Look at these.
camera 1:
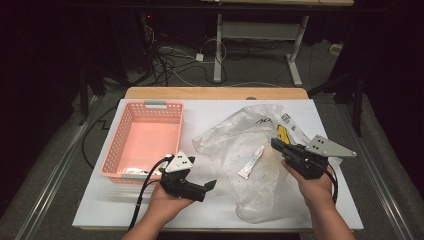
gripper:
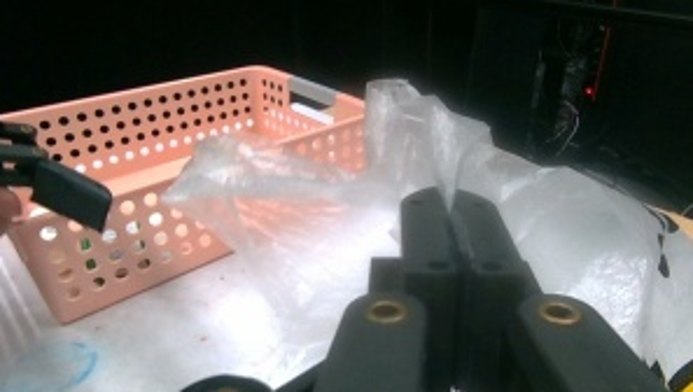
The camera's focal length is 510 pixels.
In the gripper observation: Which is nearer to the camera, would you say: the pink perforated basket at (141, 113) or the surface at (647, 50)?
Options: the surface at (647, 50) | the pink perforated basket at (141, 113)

the pink perforated basket at (141, 113)

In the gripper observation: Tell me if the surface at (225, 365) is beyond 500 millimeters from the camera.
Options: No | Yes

No

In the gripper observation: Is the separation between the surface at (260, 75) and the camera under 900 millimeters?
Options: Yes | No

Yes

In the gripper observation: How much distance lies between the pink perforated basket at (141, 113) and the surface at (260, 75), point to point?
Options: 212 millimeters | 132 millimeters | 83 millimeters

132 millimeters

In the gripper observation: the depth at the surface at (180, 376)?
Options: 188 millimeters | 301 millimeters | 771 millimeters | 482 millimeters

301 millimeters

